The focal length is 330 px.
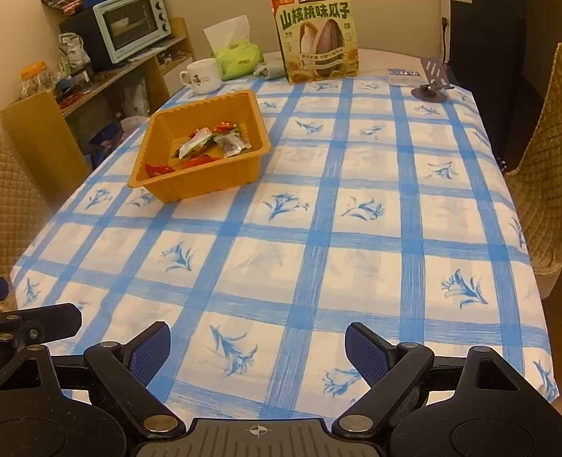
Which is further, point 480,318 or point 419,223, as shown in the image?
point 419,223

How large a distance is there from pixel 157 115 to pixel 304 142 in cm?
30.5

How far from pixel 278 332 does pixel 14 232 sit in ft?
3.61

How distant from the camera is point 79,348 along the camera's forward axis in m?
0.33

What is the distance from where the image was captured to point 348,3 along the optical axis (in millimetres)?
649

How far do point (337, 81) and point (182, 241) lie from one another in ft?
1.92

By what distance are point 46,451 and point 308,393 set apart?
0.896 ft

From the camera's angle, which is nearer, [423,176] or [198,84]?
[423,176]

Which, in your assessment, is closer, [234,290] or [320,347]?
[320,347]

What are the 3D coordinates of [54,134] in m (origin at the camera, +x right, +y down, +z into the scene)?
(-0.786, -0.343, 0.939)

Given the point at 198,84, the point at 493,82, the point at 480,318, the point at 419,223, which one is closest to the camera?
the point at 480,318

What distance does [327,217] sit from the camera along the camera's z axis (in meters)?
0.43

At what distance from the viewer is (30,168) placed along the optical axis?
3.624ft

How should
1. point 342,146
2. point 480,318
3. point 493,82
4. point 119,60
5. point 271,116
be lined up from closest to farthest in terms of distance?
1. point 480,318
2. point 342,146
3. point 271,116
4. point 493,82
5. point 119,60

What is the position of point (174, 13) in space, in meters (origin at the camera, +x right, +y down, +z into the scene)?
(-0.515, -1.101, 1.374)

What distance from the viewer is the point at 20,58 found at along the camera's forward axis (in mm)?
933

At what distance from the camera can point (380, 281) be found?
354 mm

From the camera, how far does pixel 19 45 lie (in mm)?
912

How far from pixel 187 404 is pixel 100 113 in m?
1.62

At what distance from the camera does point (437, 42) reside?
3.817 feet

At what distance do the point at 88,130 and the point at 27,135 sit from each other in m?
0.43

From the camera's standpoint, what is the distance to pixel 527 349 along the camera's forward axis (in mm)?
262

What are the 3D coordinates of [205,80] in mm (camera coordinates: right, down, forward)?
(-192, -393, 807)
